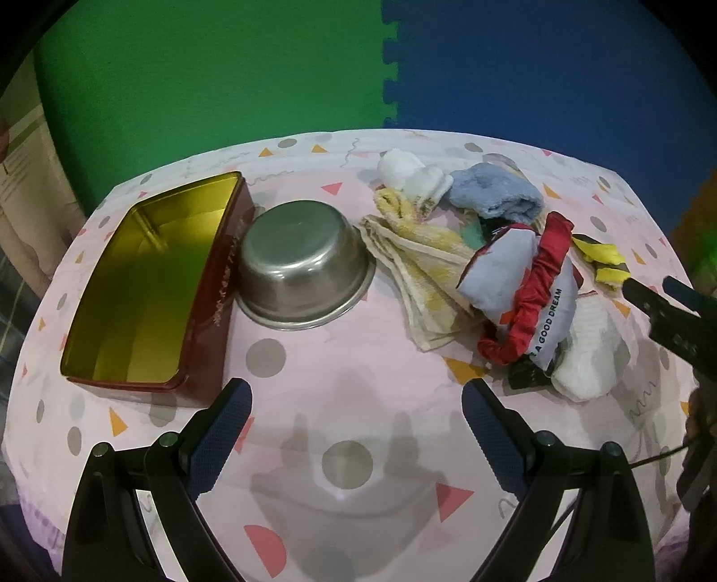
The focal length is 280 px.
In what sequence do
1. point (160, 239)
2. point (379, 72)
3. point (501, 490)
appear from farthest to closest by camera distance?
point (379, 72)
point (160, 239)
point (501, 490)

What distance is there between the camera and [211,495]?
0.14 metres

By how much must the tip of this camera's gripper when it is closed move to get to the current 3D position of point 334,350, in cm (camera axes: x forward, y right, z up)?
(6.7, -1.5, 0.1)

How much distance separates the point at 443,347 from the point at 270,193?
264 mm

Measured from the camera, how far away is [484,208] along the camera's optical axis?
0.20m

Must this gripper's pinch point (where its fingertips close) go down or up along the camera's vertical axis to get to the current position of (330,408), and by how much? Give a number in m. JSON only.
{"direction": "down", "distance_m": 0.035}

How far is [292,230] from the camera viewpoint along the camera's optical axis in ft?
0.68

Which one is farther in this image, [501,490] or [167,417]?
[167,417]

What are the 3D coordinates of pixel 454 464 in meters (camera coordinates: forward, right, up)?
(0.149, 0.063, -0.103)

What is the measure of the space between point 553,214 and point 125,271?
434 mm

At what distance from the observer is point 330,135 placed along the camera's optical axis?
0.39 meters

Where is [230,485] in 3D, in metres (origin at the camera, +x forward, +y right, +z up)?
(0.141, -0.085, -0.122)

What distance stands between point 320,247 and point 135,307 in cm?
21.7

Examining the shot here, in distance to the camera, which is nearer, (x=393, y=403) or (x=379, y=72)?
(x=393, y=403)

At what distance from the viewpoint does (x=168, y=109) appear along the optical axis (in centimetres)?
32.4

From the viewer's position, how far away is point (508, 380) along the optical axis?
0.16 m

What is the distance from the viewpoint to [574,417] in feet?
0.50

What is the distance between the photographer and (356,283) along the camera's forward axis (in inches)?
8.66

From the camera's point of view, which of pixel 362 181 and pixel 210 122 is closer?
pixel 362 181

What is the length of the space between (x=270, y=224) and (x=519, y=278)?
0.19 meters

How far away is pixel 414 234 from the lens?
183 mm

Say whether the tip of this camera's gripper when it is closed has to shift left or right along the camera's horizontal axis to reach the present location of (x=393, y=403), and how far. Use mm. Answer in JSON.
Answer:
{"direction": "right", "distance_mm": 24}

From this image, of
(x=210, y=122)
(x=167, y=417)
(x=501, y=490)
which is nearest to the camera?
(x=501, y=490)

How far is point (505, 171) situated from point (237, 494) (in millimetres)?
343

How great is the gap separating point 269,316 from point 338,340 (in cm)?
5.8

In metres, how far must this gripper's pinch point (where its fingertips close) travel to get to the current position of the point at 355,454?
0.07

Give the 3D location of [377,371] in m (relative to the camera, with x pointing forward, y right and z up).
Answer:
(0.187, 0.015, -0.047)
